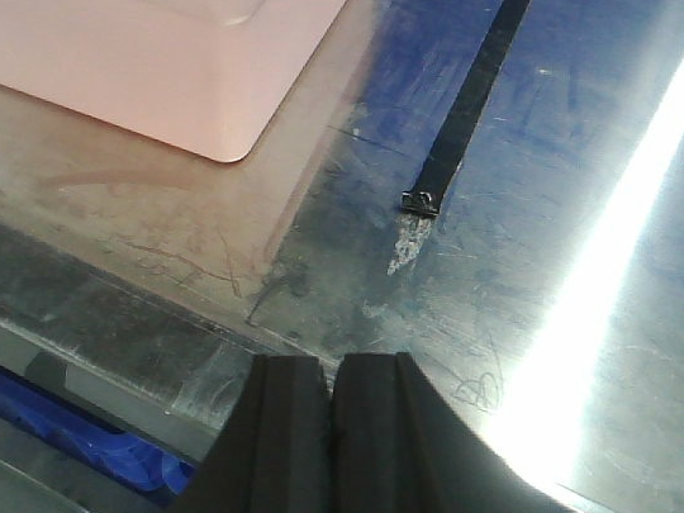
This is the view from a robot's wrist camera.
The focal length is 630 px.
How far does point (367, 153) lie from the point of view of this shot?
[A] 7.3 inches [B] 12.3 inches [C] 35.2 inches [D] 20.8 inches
[B]
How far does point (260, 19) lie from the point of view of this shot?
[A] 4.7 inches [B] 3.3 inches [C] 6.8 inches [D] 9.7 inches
[D]
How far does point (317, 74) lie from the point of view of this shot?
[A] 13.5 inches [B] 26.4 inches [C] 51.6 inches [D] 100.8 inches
[A]
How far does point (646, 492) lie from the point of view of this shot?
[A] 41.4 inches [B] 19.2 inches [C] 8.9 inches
[C]
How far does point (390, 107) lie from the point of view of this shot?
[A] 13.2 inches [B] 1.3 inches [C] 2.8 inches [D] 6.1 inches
[A]
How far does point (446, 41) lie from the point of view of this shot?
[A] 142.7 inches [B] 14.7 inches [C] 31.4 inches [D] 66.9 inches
[B]
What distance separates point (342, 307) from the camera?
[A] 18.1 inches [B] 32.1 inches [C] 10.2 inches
[C]
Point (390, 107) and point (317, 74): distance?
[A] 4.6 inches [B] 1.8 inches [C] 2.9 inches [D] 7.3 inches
[B]
